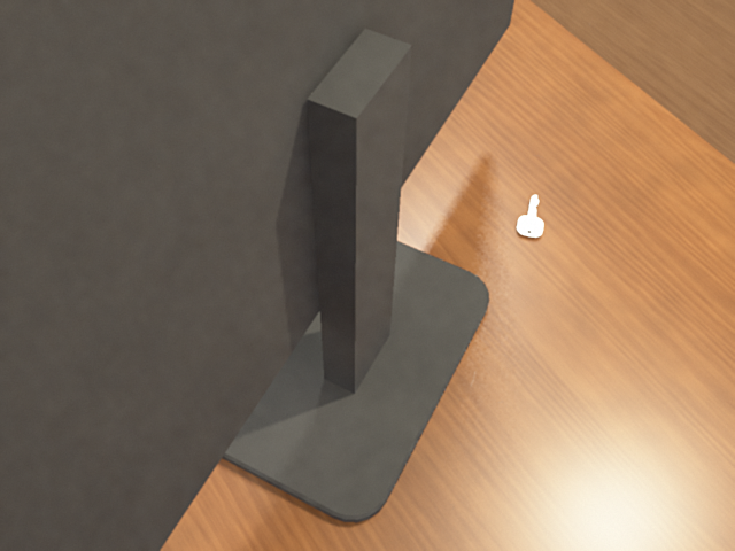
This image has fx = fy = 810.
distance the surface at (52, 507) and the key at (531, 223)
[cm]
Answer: 46.8
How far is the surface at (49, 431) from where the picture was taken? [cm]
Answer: 28.2
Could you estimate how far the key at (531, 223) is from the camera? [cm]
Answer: 67.5
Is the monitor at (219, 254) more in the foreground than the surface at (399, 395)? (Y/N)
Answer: Y.
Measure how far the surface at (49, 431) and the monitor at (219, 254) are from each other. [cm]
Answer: 10.3
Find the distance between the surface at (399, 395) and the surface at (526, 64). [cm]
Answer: 38.4
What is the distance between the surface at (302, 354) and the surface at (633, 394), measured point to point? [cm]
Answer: 24.3
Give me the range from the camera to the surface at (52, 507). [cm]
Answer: 30.5
